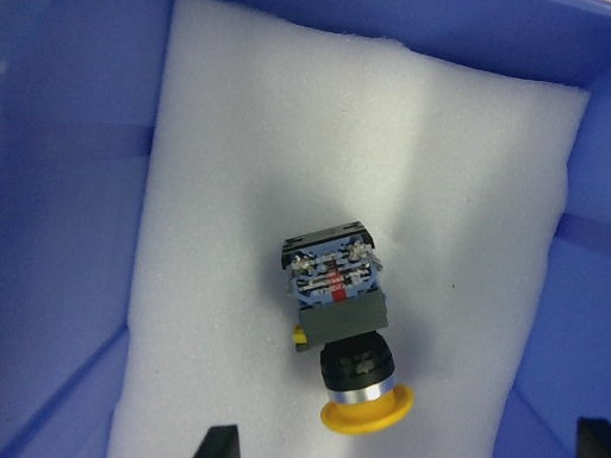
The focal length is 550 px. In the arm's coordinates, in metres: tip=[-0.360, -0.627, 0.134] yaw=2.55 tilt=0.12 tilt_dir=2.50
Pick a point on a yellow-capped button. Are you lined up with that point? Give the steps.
Yellow-capped button: at (338, 330)
Where the gripper would land: (379, 372)
Gap right in the picture ≈ -0.015 m
Gap up in the picture ≈ 0.017 m
Picture right, in the arm's axes = (cos(yaw), sin(yaw)) = (cos(2.55), sin(2.55)) = (-0.830, 0.558)
Picture up, in the arm's axes = (-sin(yaw), cos(yaw)) = (-0.558, -0.830)
Move = gap right × picture right + gap up × picture up = -0.015 × (-0.830, 0.558) + 0.017 × (-0.558, -0.830) = (0.003, -0.022) m
New position = tip + move = (-0.360, -0.627) + (0.003, -0.022) = (-0.357, -0.649) m
Distance to move = √(0.003² + (-0.022)²) = 0.022 m
Lined up (within 0.02 m)? 0.022 ≥ 0.02, so no
